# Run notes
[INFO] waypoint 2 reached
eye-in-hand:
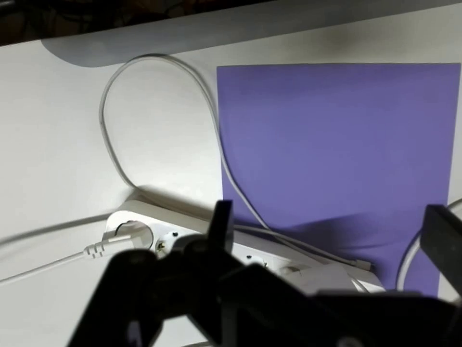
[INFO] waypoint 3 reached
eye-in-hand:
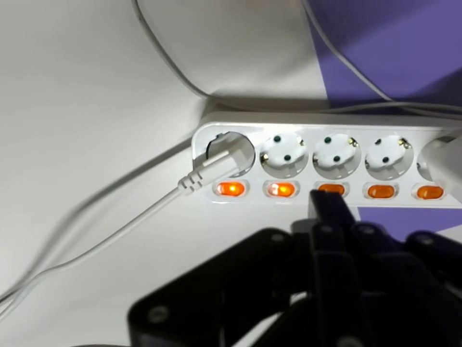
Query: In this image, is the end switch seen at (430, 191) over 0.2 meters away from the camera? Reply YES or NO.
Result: YES.
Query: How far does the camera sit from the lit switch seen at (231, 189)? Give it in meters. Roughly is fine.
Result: 0.29 meters.
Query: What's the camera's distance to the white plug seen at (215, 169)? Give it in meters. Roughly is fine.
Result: 0.26 meters.
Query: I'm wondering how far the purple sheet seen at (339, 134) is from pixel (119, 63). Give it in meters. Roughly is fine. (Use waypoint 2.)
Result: 0.24 meters.
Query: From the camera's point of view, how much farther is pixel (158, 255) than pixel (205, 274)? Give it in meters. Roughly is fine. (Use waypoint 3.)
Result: 0.27 meters.
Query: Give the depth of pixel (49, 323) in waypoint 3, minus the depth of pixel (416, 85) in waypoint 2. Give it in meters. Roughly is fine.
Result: 0.06 meters.
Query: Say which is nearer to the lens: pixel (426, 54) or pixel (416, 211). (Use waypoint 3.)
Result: Pixel (426, 54).
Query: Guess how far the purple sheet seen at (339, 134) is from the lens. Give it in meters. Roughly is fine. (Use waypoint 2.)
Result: 0.38 meters.
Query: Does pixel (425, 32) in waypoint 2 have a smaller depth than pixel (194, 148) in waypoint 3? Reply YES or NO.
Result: NO.
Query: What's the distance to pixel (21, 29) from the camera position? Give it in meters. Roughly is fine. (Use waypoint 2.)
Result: 0.38 meters.
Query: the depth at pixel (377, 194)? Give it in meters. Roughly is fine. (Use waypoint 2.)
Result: 0.39 meters.
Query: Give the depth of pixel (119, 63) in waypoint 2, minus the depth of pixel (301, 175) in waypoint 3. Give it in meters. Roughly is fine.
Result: 0.09 meters.
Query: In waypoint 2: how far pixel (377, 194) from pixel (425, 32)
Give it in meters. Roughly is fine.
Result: 0.18 meters.
